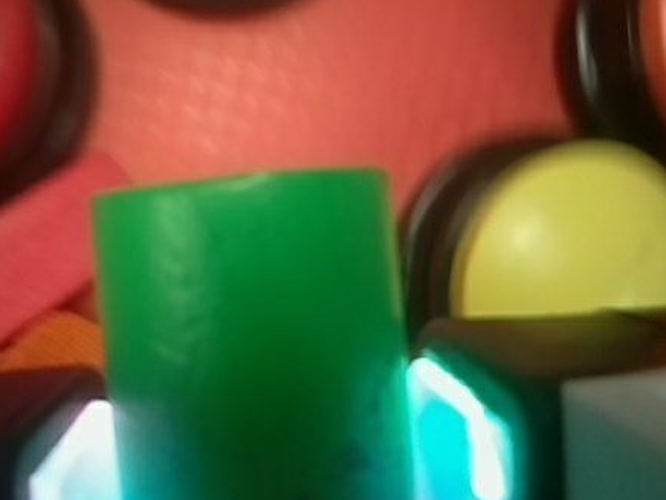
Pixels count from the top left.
Find the distance between the yellow button at 579,230 and the camera. Give it in meters. Just the number.

0.124

How much distance lies between the yellow button at 579,230 and the spot at 81,152, point to point (meters)? Just the number.

0.130

From where this photo was taken, how far away is the spot at 81,152 (meters)? Just the number.

0.133

Which one is farther, camera-wise: the spot at 45,77 or the spot at 248,3?

spot at 248,3

Which sits further from the lens, the spot at 584,289 or the spot at 512,55?

spot at 512,55

Checking: how far is the spot at 512,55 from the spot at 45,77 (meters)? Just the number.

0.136

i need the depth for the spot at 11,331
Give it in meters. Just the number.

0.120

